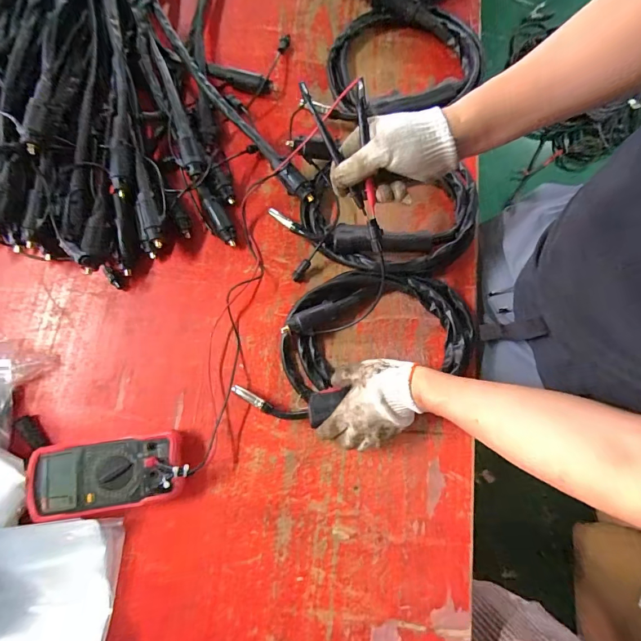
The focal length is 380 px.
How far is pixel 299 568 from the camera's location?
543 millimetres

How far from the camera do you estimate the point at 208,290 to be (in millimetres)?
621

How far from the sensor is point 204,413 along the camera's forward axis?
0.58m

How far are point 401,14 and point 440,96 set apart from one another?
0.20 metres

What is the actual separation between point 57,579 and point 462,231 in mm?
765

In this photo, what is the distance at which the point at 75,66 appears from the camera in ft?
2.07

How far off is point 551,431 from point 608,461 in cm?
4.9

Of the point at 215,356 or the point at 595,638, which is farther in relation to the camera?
the point at 595,638

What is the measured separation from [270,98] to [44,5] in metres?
0.41

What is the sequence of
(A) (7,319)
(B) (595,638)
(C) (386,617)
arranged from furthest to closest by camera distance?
(B) (595,638) → (A) (7,319) → (C) (386,617)

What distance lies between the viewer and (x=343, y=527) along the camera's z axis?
55.6 centimetres

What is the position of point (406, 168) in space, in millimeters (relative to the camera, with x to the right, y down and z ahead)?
(95, -168, 415)

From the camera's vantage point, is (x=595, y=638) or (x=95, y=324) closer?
(x=95, y=324)

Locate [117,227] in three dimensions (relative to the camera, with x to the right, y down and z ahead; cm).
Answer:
(-32.1, -14.7, 59.5)

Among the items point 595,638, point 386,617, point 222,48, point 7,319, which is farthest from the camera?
point 595,638

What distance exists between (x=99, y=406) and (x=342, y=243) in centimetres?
45.4

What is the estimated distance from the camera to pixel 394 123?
406 mm

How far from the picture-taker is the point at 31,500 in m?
0.50

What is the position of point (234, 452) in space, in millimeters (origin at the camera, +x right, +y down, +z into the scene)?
(-131, 200, 573)

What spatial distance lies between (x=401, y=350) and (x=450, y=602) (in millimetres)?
366

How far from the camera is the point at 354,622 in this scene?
53.2 cm

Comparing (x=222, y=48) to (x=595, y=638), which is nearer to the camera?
(x=222, y=48)

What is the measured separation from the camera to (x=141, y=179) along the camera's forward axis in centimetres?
58.2
